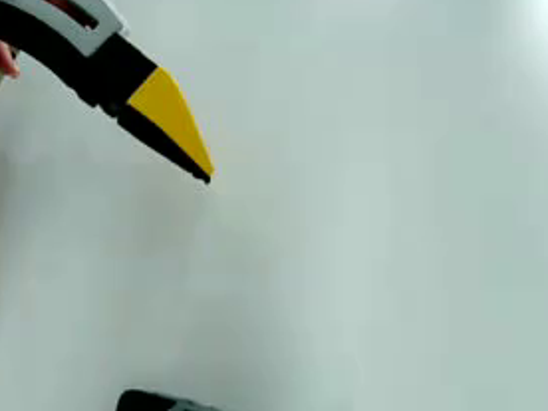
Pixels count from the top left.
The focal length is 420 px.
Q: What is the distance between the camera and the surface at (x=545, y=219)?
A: 233 millimetres.
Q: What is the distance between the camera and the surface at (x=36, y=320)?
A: 183 millimetres.
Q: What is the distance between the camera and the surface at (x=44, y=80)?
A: 258 millimetres.
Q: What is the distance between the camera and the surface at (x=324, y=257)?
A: 208 millimetres.
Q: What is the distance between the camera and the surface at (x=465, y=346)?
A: 193 millimetres.
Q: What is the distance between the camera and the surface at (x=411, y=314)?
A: 198 millimetres.
